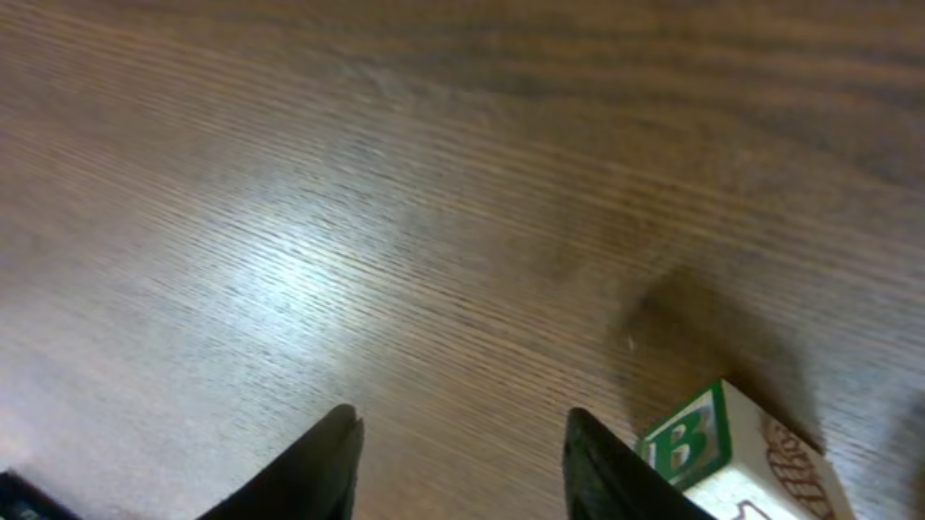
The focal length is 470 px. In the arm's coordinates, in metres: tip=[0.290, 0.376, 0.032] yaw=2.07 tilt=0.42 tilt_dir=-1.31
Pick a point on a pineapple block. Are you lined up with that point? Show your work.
Pineapple block: pixel (730, 457)
Going straight down, the gripper lands at: (516, 340)
Error right in the image ~ 0.049 m
Error up in the image ~ 0.000 m
Image right, in the arm's axes = (cos(yaw), sin(yaw)) = (cos(2.07), sin(2.07)) = (-0.479, 0.878)
Image up, in the arm's axes = (-sin(yaw), cos(yaw)) = (-0.878, -0.479)
Move = error right * image right + error up * image up = 0.049 * (-0.479, 0.878) + 0.000 * (-0.878, -0.479) = (-0.023, 0.043) m
New position = tip + move = (0.290, 0.376) + (-0.023, 0.043) = (0.267, 0.419) m
Distance to move = sqrt((-0.023)**2 + 0.043**2) = 0.049 m
Lined up (within 0.02 m)? 0.049 >= 0.02, so no
